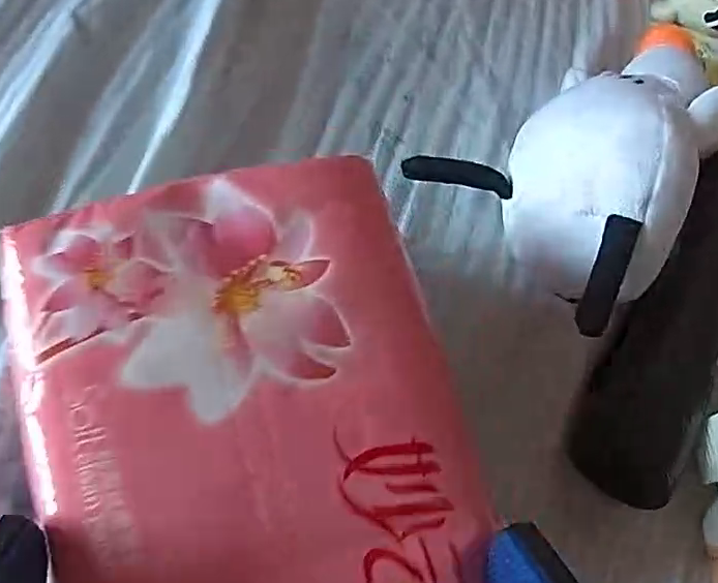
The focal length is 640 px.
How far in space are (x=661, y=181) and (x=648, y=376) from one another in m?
0.057

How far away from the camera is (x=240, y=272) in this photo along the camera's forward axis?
0.121m

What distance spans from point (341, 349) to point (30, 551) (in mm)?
68

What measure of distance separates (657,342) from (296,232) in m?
0.122

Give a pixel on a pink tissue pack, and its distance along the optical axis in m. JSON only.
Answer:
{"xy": [243, 400], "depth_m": 0.113}

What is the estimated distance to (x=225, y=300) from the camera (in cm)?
11.9

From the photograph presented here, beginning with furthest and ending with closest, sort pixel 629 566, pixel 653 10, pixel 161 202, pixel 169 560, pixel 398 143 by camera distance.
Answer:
pixel 653 10 > pixel 398 143 > pixel 629 566 > pixel 161 202 > pixel 169 560

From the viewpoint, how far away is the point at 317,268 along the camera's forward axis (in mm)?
125

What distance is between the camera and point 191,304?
0.386ft

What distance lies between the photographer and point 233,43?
0.216m

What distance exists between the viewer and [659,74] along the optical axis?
0.196 metres

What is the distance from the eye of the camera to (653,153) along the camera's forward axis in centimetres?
16.2

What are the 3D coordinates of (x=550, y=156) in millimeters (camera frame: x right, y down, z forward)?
(55, -39, 174)

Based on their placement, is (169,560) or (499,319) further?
(499,319)

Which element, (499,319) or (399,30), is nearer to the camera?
(499,319)

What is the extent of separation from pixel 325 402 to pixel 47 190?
0.396ft

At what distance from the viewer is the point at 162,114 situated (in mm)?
197

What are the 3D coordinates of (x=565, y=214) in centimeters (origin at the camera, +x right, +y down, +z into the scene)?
(5.7, -2.2, 17.0)
